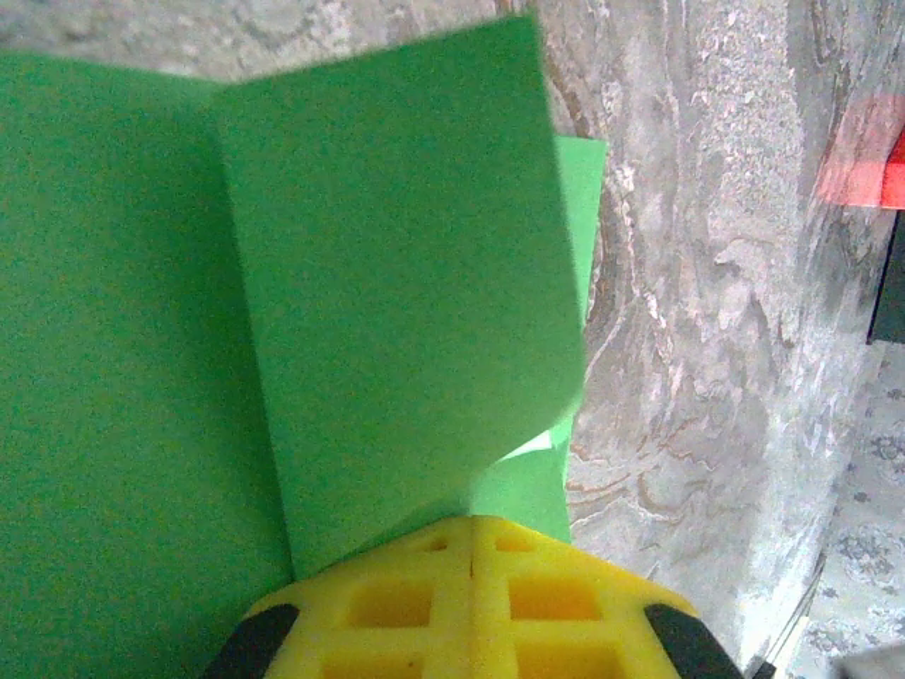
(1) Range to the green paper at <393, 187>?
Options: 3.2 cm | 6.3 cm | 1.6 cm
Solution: 6.3 cm
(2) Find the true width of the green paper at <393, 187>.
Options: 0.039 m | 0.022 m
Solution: 0.039 m
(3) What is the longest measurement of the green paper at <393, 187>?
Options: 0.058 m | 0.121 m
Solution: 0.058 m
